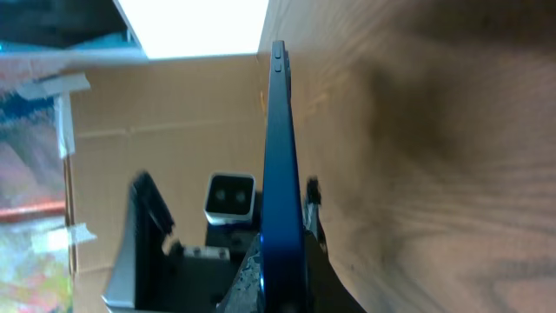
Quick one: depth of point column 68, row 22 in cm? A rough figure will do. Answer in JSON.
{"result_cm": 84}
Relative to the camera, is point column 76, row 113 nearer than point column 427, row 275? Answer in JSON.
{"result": false}
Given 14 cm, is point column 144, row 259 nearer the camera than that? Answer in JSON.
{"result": false}
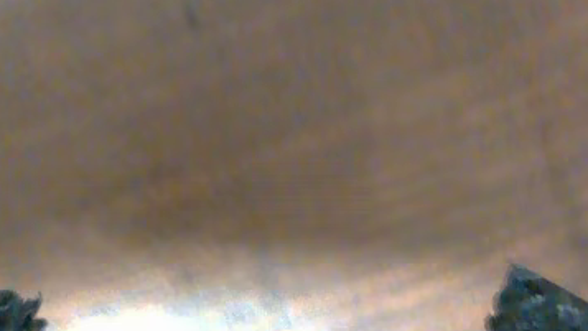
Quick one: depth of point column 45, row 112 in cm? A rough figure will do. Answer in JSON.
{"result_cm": 13}
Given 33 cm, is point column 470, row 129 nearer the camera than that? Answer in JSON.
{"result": true}
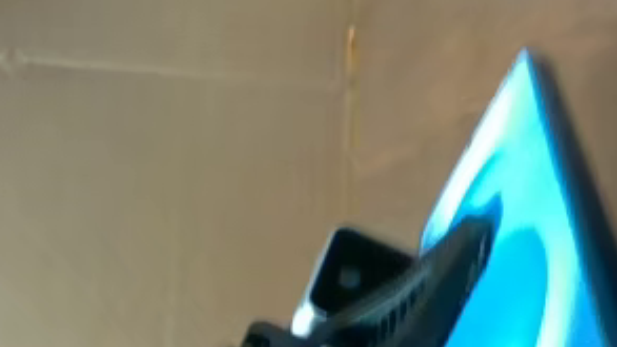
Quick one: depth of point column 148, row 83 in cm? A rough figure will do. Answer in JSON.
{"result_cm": 86}
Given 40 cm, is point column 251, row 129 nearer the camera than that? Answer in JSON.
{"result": false}
